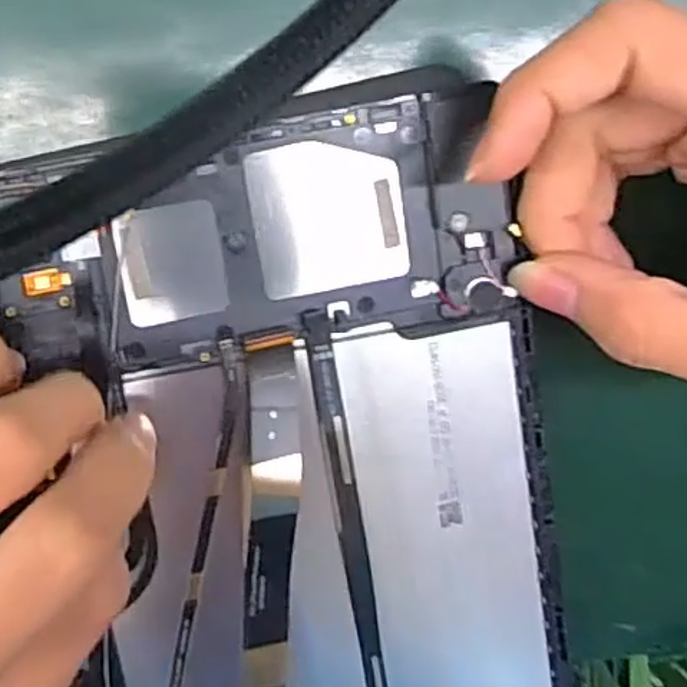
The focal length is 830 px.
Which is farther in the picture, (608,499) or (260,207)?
(608,499)

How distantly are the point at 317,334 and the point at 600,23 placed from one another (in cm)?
10.5

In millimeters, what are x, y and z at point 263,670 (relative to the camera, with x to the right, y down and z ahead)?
(-26, 100, 262)

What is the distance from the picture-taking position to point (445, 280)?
0.795ft

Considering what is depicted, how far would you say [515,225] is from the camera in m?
0.242

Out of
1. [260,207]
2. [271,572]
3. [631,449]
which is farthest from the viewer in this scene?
[631,449]

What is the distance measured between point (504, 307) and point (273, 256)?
69mm

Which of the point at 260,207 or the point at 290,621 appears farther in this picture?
the point at 290,621

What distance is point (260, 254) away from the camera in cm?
23.0

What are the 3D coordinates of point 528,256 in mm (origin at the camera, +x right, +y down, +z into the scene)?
(51, -25, 243)

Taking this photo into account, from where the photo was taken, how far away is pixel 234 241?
228mm

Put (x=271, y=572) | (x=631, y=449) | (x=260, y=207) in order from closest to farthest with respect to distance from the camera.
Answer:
(x=260, y=207), (x=271, y=572), (x=631, y=449)

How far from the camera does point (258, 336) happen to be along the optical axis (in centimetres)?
23.5

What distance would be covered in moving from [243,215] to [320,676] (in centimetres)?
14.5

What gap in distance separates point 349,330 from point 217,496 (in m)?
0.063

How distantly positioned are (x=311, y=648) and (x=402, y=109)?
0.537 ft

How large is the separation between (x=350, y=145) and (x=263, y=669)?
16.0cm

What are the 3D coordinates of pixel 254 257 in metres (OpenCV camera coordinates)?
(-0.025, -0.024, 0.230)

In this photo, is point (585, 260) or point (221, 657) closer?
point (585, 260)

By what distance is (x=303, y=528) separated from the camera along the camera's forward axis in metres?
0.253

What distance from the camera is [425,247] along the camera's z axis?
0.788 ft

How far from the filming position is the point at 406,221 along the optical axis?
0.783 feet

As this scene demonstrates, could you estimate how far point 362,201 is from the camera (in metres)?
0.235
